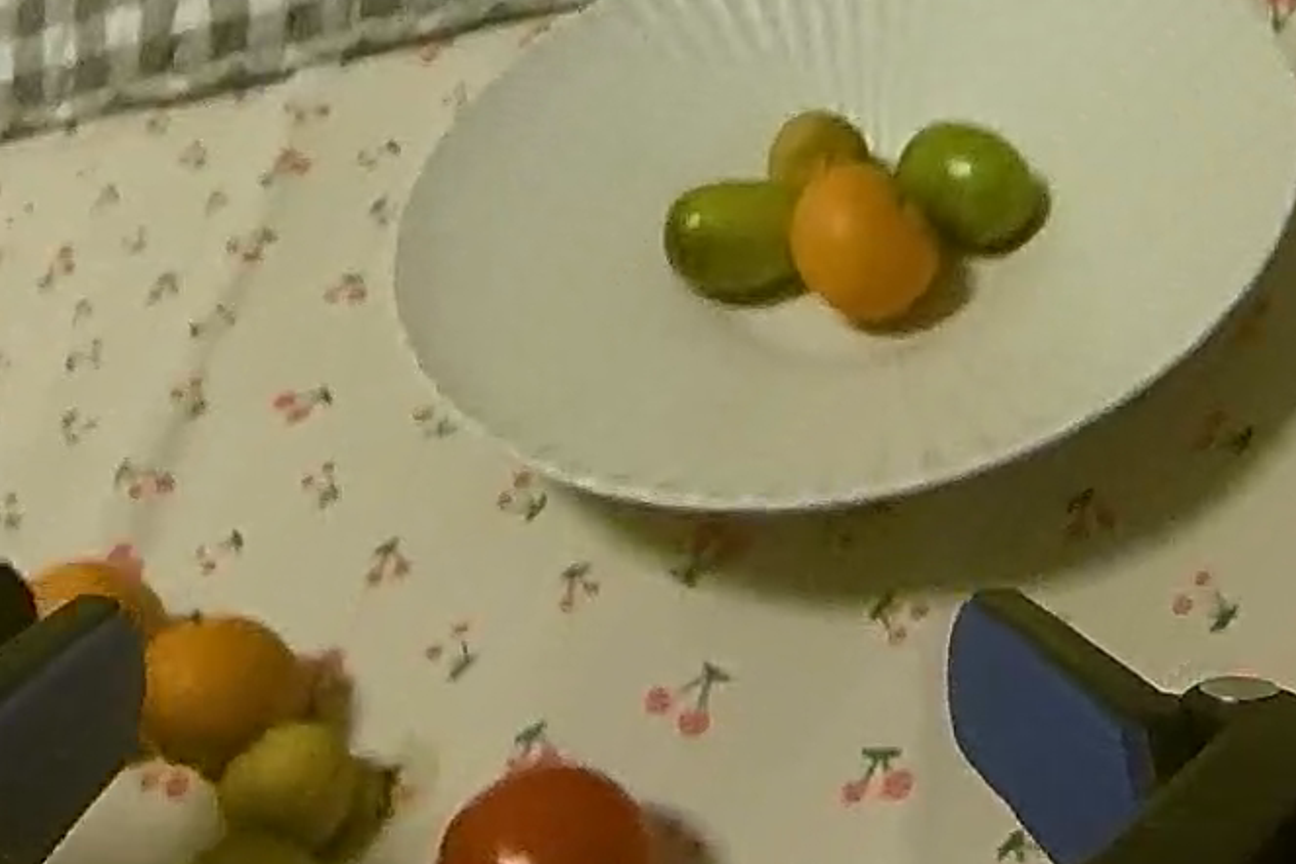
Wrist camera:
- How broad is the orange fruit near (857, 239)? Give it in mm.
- 30 millimetres.
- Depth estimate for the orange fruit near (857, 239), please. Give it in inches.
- 12.5 inches.
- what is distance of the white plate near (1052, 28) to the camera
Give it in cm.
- 35.6 centimetres.
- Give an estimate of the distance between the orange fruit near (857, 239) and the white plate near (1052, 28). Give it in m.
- 0.091 metres.
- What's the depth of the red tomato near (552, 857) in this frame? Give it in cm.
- 22.4 centimetres.
